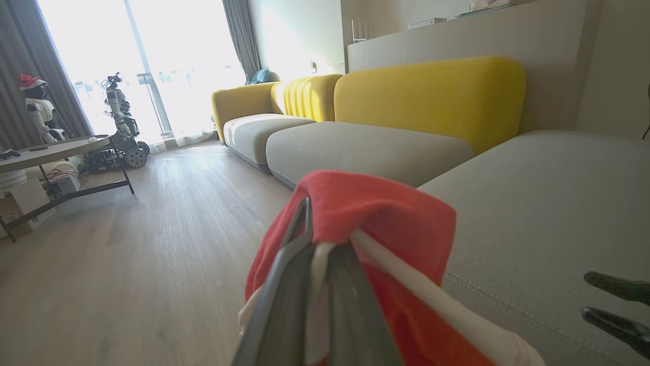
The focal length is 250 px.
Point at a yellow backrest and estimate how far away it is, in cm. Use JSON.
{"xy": [454, 98], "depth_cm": 112.7}
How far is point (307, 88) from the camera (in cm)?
217.7
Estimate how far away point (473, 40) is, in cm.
129.7
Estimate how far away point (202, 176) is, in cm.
217.5
